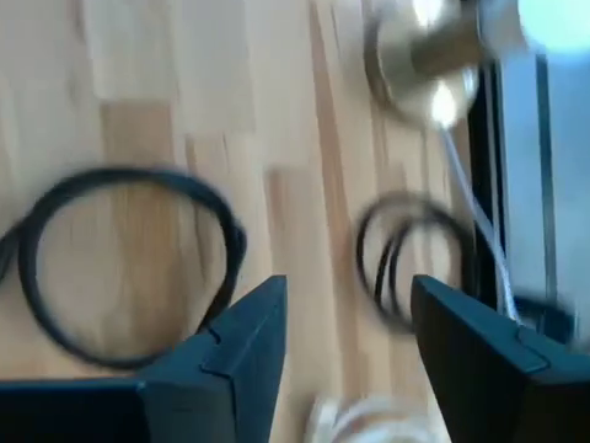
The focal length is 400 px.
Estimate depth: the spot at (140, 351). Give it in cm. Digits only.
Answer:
24.1
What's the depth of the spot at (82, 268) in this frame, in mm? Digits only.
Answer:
227
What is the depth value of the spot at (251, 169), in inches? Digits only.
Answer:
10.2
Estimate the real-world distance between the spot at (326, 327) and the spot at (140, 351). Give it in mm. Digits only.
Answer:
123
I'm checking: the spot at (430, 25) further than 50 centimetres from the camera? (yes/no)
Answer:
no
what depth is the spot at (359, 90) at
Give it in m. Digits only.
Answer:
0.288
